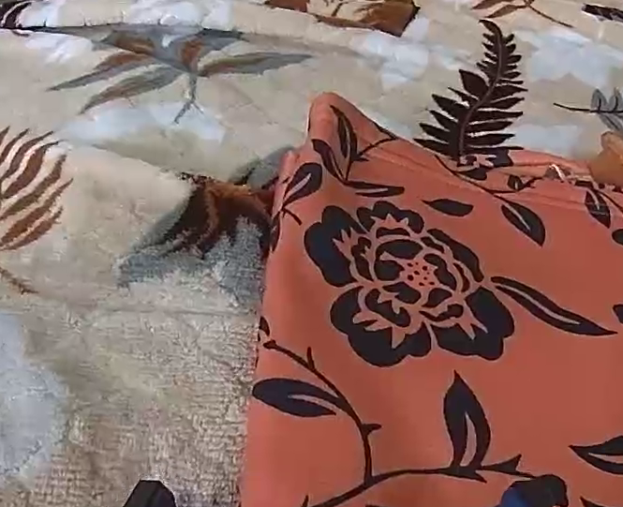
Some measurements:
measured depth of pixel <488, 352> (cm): 19
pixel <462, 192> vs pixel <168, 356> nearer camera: pixel <168, 356>
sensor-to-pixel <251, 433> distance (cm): 16
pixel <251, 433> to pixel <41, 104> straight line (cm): 30
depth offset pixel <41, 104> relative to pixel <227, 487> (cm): 18
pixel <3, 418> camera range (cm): 18
